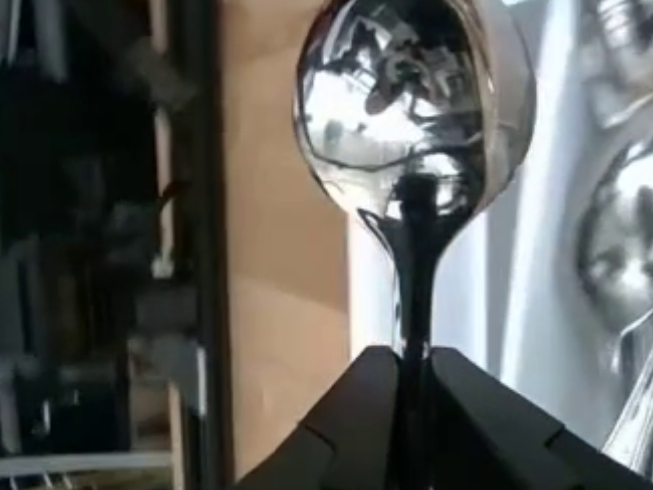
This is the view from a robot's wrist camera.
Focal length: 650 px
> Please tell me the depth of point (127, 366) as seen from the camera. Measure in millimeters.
456
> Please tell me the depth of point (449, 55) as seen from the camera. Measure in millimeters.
96
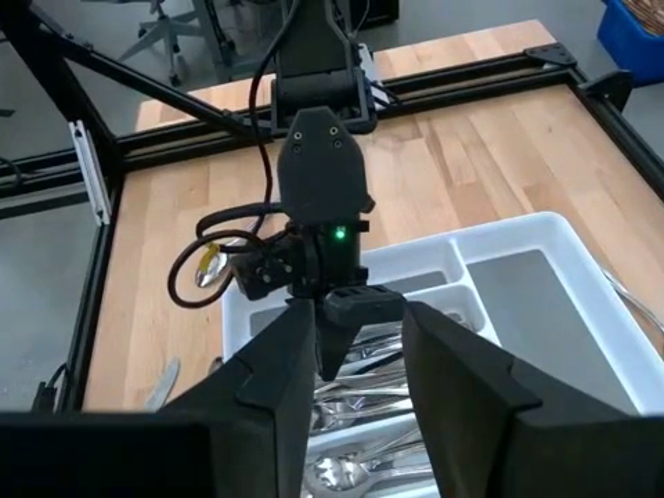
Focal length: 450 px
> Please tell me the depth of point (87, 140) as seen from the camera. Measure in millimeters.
620
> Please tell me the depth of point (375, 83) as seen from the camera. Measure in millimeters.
711
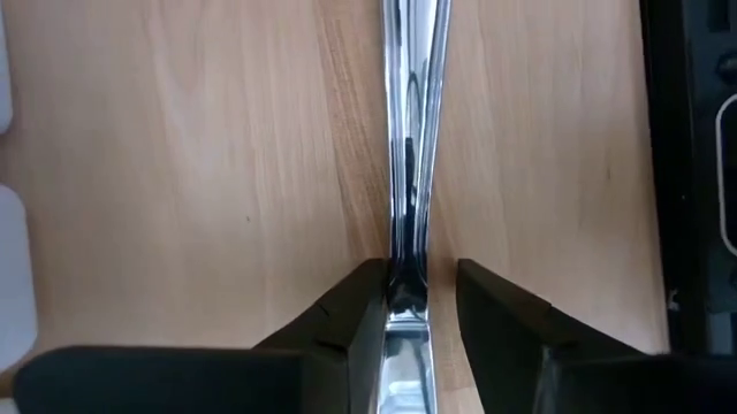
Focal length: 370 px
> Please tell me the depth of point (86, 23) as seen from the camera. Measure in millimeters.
91
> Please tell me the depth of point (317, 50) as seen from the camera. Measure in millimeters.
93
